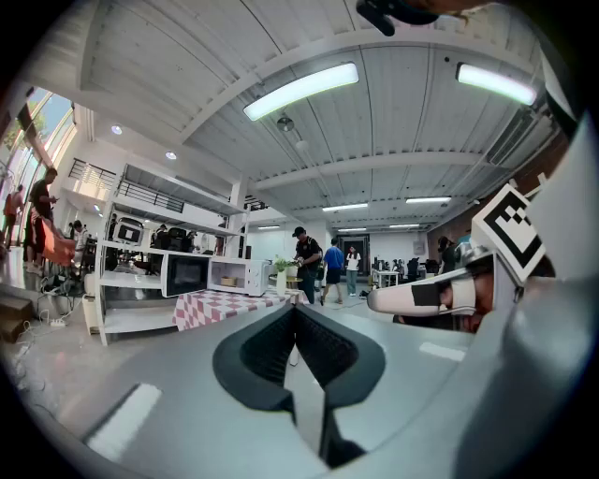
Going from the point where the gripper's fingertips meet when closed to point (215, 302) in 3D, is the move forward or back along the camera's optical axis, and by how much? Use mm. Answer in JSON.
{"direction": "forward", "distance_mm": 582}

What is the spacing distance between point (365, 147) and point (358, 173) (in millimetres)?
755

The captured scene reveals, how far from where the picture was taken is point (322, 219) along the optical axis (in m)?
5.167

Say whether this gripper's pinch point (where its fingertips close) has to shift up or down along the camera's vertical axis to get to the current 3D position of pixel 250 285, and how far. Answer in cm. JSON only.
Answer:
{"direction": "down", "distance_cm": 28.5}

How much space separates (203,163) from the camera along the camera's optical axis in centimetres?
215.9

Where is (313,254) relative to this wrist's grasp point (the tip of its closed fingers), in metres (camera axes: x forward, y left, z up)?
(2.267, -0.287, -0.251)

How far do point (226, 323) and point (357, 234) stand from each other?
5937 mm

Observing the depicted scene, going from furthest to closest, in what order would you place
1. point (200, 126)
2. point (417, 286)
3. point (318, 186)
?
point (318, 186), point (200, 126), point (417, 286)

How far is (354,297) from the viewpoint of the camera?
147.80 inches

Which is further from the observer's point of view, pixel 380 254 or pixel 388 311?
pixel 380 254

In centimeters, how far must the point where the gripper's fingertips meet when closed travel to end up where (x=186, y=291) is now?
95.7

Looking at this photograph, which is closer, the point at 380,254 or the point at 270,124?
the point at 270,124

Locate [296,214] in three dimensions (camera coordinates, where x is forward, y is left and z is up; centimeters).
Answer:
(495.6, -1.5, 76.8)

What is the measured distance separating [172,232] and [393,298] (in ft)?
8.467

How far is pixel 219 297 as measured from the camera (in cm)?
80.9

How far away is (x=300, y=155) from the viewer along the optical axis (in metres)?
2.376

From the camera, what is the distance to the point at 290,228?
511.7 cm

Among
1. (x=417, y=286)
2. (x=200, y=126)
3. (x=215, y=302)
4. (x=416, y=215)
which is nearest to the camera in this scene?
(x=417, y=286)

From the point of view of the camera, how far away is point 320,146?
2.119m

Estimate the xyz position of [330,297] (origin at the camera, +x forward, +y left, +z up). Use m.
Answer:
(3.752, -0.996, -1.733)

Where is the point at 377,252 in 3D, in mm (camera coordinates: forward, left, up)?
(5164, -3284, -640)

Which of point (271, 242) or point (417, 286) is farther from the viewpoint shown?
point (271, 242)

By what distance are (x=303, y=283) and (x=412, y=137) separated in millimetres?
3068

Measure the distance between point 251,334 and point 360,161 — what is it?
2833 mm

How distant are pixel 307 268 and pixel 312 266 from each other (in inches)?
3.79

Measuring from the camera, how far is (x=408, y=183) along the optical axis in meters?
2.780

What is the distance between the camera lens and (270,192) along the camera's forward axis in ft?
12.421
